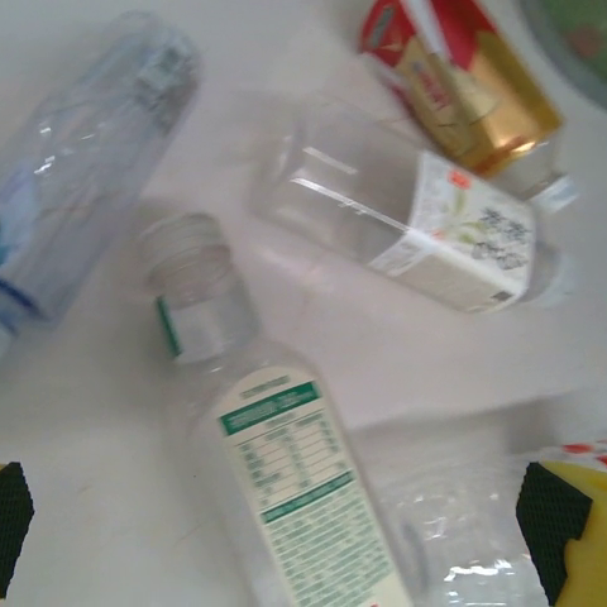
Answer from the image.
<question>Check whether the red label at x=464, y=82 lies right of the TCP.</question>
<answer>yes</answer>
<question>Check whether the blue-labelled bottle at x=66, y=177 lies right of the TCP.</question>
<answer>no</answer>
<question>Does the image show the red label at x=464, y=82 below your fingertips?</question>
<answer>no</answer>
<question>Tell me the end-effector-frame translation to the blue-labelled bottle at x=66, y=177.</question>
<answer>left 8.1 cm / up 3.1 cm / forward 13.1 cm</answer>
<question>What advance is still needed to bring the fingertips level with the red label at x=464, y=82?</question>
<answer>approximately 26.8 cm</answer>
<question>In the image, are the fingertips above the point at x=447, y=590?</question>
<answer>yes</answer>
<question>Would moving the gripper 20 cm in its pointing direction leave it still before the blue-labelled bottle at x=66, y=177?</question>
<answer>no</answer>
